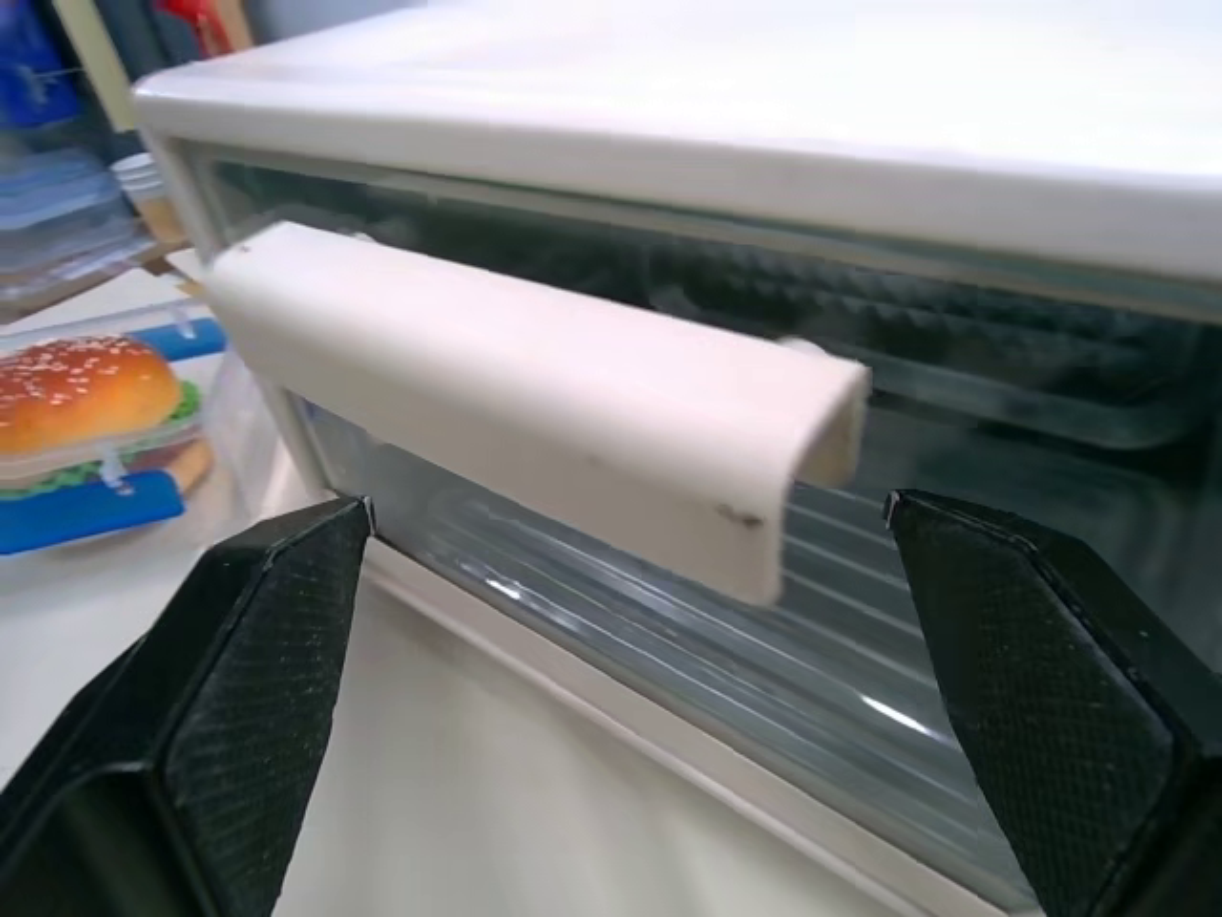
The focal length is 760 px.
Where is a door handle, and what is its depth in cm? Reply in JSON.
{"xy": [533, 411], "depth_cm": 10.6}
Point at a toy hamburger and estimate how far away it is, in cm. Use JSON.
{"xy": [84, 402], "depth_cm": 33.1}
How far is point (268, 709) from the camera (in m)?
0.071
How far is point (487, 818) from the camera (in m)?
0.224
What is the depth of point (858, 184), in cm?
9.7
